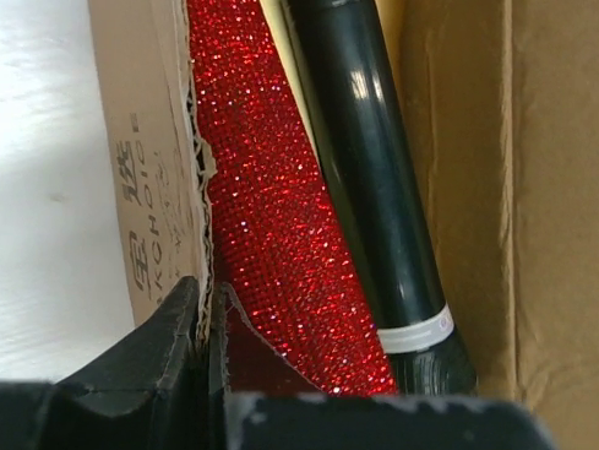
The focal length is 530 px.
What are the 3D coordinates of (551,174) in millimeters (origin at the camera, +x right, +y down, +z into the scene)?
(88, -18, 200)

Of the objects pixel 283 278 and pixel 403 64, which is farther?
pixel 403 64

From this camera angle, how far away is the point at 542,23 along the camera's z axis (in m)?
0.193

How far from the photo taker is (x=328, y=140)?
0.191m

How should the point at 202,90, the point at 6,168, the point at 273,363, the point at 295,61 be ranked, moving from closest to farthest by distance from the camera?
1. the point at 273,363
2. the point at 202,90
3. the point at 295,61
4. the point at 6,168

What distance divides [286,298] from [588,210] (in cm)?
11.6

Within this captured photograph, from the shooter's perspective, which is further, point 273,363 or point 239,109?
point 239,109

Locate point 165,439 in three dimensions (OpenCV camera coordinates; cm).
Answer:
(-1.8, 2.9, 6.9)

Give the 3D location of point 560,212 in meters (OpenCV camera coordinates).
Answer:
(0.091, -0.004, 0.201)

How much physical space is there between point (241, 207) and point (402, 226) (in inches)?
2.68

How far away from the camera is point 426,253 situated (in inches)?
7.94

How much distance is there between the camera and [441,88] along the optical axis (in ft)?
0.709

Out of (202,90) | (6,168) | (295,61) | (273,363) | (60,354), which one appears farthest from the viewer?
(60,354)

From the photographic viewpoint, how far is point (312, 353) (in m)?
0.154

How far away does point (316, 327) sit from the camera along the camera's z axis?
155 mm

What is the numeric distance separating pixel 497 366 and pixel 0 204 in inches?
9.27

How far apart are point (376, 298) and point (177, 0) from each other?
0.121 meters

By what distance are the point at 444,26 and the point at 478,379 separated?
0.449 ft

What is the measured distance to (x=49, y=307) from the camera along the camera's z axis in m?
0.265

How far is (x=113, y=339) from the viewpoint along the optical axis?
28.3 cm

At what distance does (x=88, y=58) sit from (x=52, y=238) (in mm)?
94

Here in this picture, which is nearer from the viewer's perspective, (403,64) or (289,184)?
(289,184)

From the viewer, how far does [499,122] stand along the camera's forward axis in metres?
0.203
